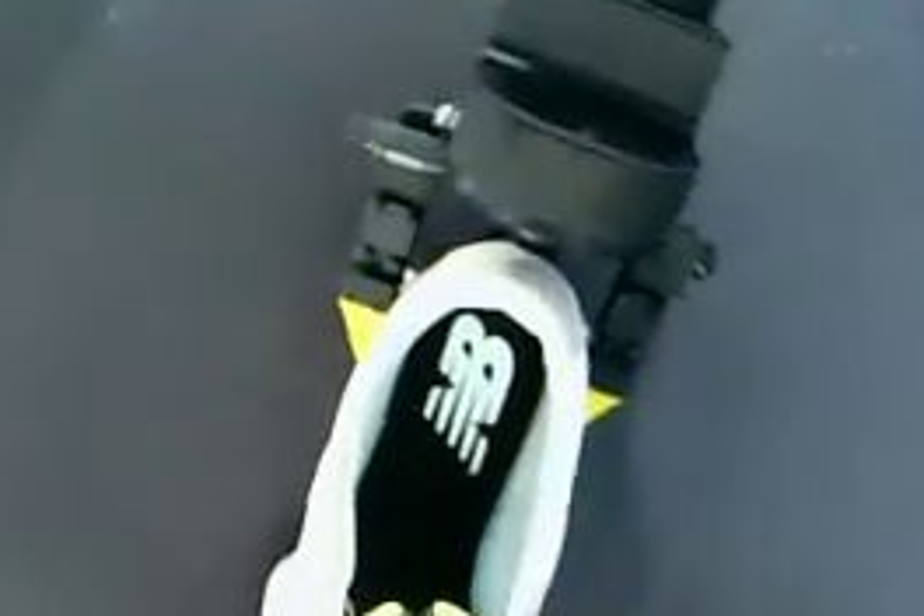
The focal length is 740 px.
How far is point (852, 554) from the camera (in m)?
0.33
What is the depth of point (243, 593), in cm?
33.4
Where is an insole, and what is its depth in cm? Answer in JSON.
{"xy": [470, 379], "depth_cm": 30.0}
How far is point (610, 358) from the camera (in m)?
0.28
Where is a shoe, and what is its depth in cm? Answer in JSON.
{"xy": [453, 446], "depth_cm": 29.9}
